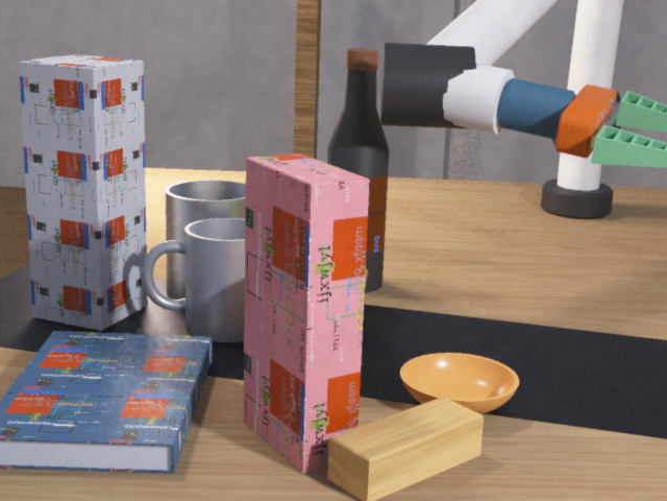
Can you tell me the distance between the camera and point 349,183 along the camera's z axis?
0.60 m

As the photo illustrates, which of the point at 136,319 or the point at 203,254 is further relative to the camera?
the point at 136,319

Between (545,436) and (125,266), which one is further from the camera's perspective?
(125,266)

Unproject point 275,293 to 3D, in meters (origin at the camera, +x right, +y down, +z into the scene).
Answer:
(-0.037, 0.028, 0.643)

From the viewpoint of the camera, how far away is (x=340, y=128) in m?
0.95

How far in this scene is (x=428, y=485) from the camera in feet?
2.08

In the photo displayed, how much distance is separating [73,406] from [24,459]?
0.173 ft

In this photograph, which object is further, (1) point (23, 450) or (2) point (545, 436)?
(2) point (545, 436)

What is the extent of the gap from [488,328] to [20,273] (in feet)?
1.52

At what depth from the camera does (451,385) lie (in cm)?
76.8

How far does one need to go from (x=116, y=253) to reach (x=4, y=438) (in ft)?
0.86

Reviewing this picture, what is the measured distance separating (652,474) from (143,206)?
19.12 inches

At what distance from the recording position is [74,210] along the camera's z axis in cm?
84.3

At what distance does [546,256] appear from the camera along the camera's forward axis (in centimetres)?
112.9

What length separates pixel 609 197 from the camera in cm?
129.8

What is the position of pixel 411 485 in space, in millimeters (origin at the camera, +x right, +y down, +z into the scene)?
(49, 148, 632)

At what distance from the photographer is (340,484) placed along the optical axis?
62.5 cm
